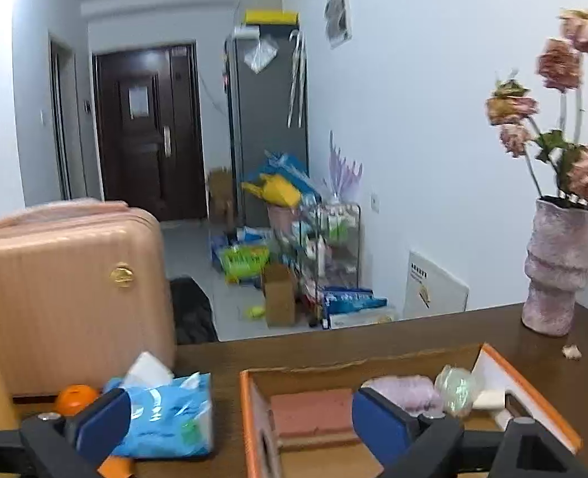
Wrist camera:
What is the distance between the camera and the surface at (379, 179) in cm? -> 195
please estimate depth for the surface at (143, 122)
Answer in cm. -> 434
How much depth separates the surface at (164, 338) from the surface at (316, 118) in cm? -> 234
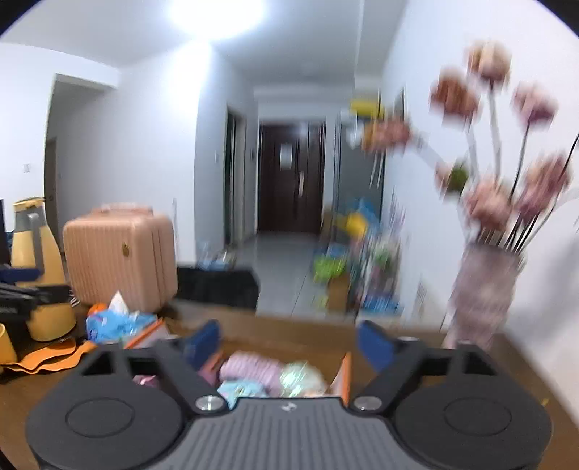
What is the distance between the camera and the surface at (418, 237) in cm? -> 151
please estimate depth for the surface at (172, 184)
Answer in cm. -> 264
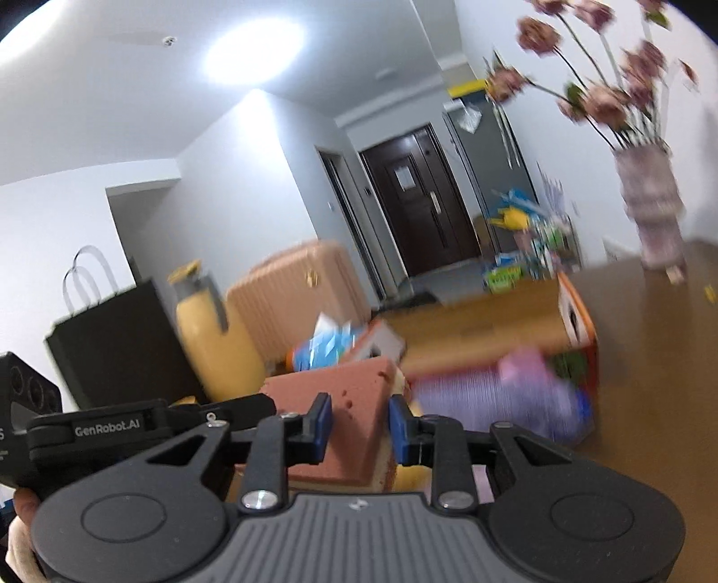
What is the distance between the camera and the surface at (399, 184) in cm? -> 459
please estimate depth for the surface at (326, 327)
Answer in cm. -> 64
